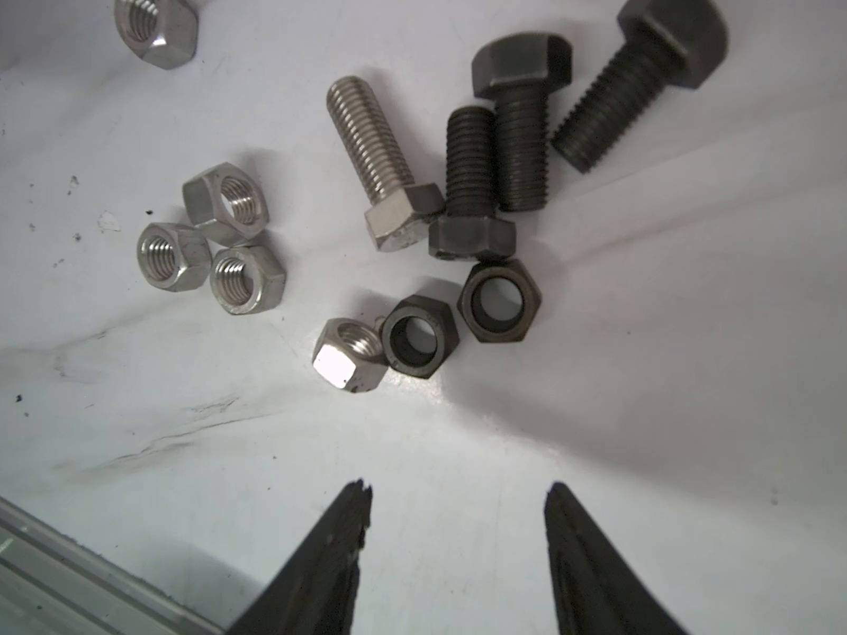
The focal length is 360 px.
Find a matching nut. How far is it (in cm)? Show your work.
Position in the image: (248, 274)
Opposite edges: (211, 280), (285, 280)
Span in pixels = 285 - 211 = 74 px
Actual span ≈ 2.7 cm
Depth = focal length · actual span / span in pixels = 360 · 2.7 / 74 = 13.1 cm
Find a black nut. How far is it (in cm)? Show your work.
Position in the image: (414, 362)
Opposite edges: (391, 367), (446, 303)
Span in pixels = √((446 - 391)² + (367 - 303)²) = 84 px
Actual span ≈ 2.7 cm
Depth = focal length · actual span / span in pixels = 360 · 2.7 / 84 = 11.6 cm
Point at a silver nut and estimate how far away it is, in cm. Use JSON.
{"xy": [174, 256], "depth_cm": 13.7}
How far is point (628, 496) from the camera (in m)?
0.121
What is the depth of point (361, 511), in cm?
9.2
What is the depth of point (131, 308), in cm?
16.3
